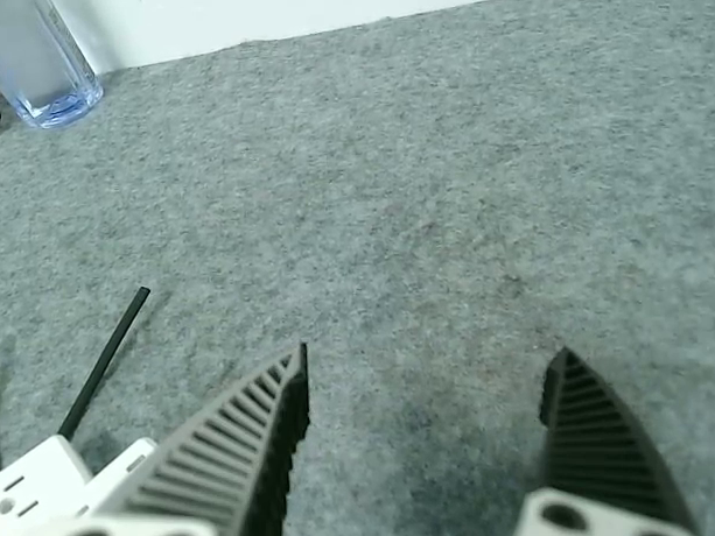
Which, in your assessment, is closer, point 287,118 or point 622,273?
point 622,273

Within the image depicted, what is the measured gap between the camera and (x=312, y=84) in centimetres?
36.4

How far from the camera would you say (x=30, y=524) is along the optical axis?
0.17 m

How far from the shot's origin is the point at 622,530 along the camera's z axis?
70 millimetres

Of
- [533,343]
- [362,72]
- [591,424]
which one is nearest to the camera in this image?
[591,424]

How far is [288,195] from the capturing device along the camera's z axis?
294mm

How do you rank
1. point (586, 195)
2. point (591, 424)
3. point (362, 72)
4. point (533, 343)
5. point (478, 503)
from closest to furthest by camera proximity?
point (591, 424), point (478, 503), point (533, 343), point (586, 195), point (362, 72)

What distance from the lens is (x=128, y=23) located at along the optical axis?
405mm

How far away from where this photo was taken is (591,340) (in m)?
0.21

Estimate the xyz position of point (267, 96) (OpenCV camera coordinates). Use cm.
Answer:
(-6.2, -11.8, 36.4)

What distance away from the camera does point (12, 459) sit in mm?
217

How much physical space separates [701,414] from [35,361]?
0.914ft

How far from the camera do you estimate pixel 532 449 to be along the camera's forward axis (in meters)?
0.19

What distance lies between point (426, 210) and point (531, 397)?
0.11m

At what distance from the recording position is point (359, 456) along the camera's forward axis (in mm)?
194

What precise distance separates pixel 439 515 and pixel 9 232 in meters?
0.29

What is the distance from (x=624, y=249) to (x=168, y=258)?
8.73 inches

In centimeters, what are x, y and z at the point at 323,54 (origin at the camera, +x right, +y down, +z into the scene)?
(-2.5, -15.7, 38.7)

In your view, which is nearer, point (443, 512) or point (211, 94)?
point (443, 512)

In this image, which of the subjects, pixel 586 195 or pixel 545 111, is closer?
pixel 586 195

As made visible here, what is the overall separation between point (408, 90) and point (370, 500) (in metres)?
0.25

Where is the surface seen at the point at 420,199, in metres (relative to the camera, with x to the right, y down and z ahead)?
(0.033, -0.036, 0.274)

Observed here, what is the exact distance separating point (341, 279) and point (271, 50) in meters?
0.24
